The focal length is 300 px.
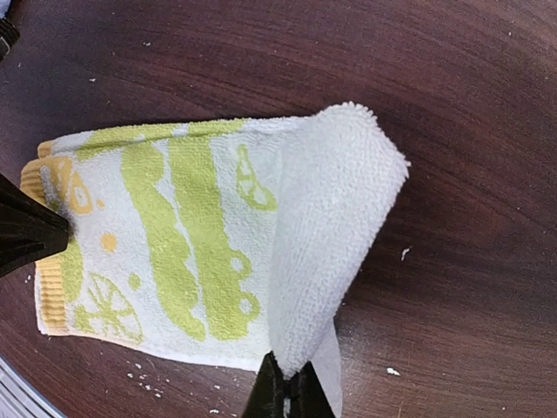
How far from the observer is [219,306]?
14.0cm

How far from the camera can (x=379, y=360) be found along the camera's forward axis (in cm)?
14.1

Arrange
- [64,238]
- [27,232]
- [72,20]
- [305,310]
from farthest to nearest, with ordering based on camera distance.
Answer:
[72,20] > [64,238] > [27,232] > [305,310]

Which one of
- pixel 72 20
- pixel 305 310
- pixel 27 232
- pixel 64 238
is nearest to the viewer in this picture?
pixel 305 310

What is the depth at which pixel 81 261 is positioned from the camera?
149 millimetres

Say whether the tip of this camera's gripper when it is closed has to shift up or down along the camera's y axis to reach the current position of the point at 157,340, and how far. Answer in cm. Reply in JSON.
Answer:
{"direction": "down", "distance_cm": 2.0}

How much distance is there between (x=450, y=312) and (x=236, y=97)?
16.5 cm

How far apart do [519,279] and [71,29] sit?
0.364m

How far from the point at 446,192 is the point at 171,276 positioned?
14.9 centimetres

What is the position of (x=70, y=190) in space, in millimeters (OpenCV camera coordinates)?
(-129, -10, 146)

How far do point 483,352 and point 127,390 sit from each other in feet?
0.770

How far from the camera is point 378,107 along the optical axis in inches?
5.56

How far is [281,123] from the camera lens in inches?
5.55

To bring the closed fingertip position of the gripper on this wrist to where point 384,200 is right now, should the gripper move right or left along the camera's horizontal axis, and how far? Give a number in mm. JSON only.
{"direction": "right", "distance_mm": 29}

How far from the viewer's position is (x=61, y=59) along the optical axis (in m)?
0.167

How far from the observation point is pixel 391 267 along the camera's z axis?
14.1 centimetres

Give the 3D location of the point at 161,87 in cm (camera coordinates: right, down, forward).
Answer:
(-7.2, -7.1, 15.5)

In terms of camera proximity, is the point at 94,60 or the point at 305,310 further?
the point at 94,60

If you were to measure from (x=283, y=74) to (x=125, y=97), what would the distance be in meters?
0.099

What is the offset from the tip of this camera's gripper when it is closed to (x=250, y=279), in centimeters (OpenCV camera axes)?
(-1.7, -2.0, 4.8)

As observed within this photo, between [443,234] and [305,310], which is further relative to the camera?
[443,234]

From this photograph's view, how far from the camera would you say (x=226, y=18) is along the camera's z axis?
151 millimetres

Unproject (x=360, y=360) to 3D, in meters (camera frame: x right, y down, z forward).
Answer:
(0.042, 0.084, 0.143)

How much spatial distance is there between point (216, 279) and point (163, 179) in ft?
0.186

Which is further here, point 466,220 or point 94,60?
point 94,60

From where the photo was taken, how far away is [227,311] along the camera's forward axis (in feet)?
0.458

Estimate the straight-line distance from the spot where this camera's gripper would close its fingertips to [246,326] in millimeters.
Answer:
51
